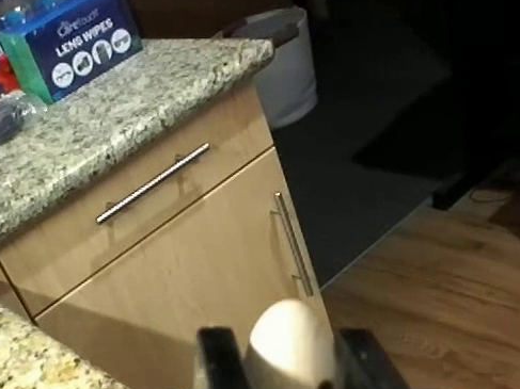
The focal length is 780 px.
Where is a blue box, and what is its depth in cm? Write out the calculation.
Position in the image: (81, 38)
Edge pixels: (16, 74), (128, 9)
Apparent span = √((128 - 16)² + (74 - 9)²) = 129 px
Real span ≈ 20.3 cm
Distance = focal length × real span / apparent span = 780 × 20.3 / 129 = 122.7 cm
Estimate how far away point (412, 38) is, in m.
2.921
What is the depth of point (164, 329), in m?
1.174
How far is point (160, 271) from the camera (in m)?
1.135
